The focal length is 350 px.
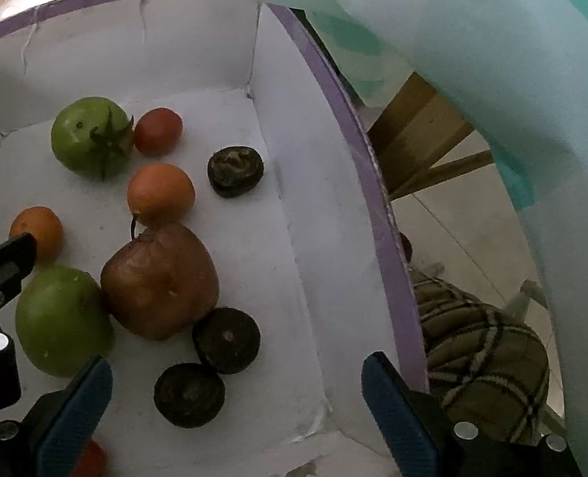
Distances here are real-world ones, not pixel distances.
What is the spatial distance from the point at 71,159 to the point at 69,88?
0.089 m

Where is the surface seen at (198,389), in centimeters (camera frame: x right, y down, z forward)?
(-5.1, 8.3, 17.3)

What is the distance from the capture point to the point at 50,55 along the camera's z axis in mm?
195

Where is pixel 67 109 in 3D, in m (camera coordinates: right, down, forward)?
(-0.152, -0.095, 0.195)

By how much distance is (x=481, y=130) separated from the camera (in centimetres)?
9.5

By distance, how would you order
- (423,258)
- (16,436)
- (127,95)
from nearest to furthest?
(16,436) < (127,95) < (423,258)

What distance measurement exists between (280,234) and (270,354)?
0.086m

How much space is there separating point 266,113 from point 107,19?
5.78 inches

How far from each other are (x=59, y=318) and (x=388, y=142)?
0.641 feet

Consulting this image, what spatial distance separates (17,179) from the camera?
22.3 cm

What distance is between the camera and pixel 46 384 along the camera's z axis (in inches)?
6.98

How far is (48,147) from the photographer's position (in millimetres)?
239

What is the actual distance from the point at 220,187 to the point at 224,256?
1.98 inches

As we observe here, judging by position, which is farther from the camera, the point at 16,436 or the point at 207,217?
the point at 207,217

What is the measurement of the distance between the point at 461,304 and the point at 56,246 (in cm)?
33.7

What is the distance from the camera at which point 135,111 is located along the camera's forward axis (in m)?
0.268

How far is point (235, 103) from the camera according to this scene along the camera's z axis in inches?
11.45

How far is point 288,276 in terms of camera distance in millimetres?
244

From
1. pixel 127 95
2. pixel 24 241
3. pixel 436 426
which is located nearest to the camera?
pixel 436 426

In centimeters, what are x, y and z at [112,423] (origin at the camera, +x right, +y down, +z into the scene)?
(-11.3, 11.9, 18.0)

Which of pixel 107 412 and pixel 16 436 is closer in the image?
pixel 16 436

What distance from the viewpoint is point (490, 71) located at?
0.075 m

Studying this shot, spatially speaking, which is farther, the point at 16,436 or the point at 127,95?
the point at 127,95
